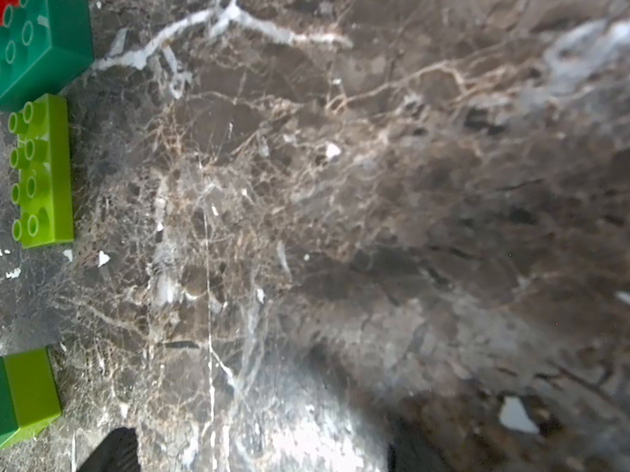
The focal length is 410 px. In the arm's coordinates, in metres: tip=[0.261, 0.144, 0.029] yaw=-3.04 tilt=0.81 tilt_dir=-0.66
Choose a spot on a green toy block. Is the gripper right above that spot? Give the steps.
Green toy block: at (34, 53)
Where the gripper would land: (311, 411)
Gap right in the picture ≈ -0.122 m
Gap up in the picture ≈ 0.116 m
Picture right, in the arm's axes = (cos(yaw), sin(yaw)) = (cos(-3.04), sin(-3.04)) = (-0.995, -0.101)
Picture up, in the arm's axes = (-sin(yaw), cos(yaw)) = (0.101, -0.995)
Move = gap right × picture right + gap up × picture up = -0.122 × (-0.995, -0.101) + 0.116 × (0.101, -0.995) = (0.133, -0.103) m
Target = tip + move = (0.261, 0.144) + (0.133, -0.103) = (0.394, 0.041) m
Distance to move = √(0.133² + (-0.103)²) = 0.168 m
Lined up (within 0.02 m)? 0.168 ≥ 0.02, so no
